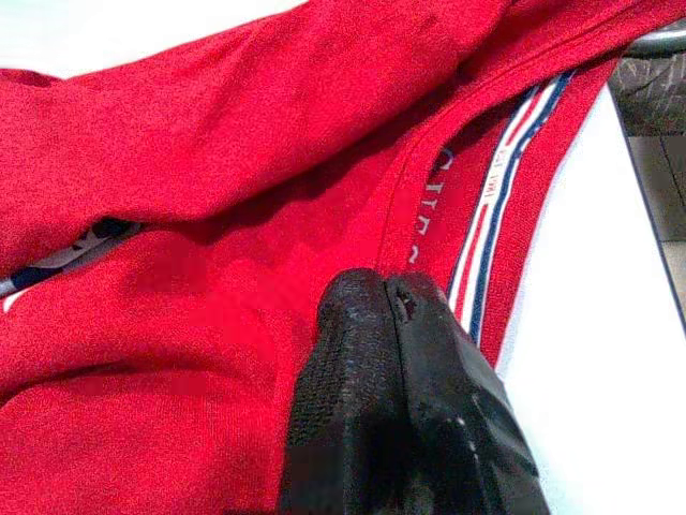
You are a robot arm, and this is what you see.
[request] Depth estimate for the spot at (127, 238), please.
[reply] The spot at (127, 238) sits about 12.3 centimetres away.
[request] How far does the spot at (242, 180) sit from the spot at (120, 320)?
[reply] Roughly 4.6 centimetres in a straight line.
[request] The spot at (120, 320) nearer to the lens than the spot at (296, 191)? (yes/no)
[reply] yes
